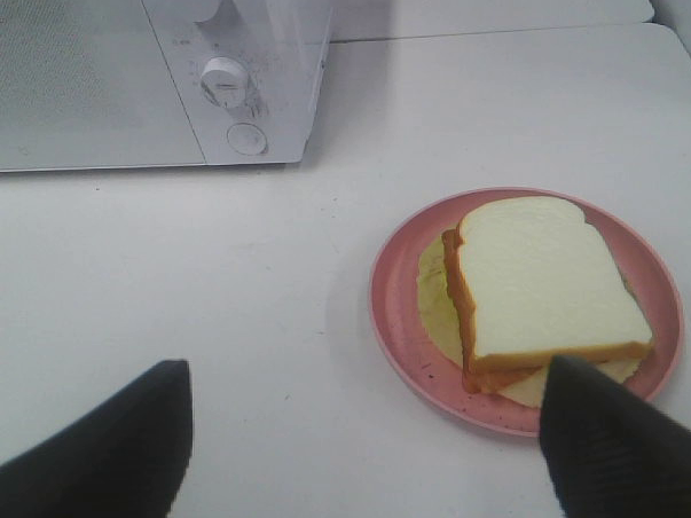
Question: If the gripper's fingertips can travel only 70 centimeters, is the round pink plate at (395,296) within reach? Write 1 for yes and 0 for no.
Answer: 1

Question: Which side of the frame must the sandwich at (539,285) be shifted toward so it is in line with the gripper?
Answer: left

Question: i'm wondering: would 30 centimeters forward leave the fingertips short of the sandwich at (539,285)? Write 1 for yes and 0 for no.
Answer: 0

